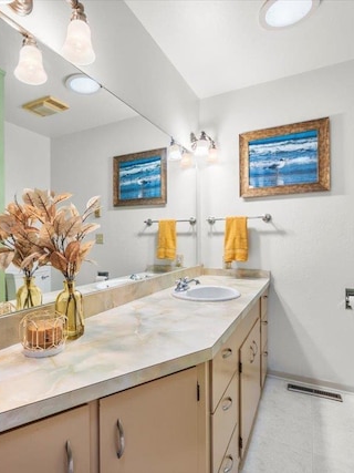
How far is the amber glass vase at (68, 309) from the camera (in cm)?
100.9
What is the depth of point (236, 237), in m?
2.311
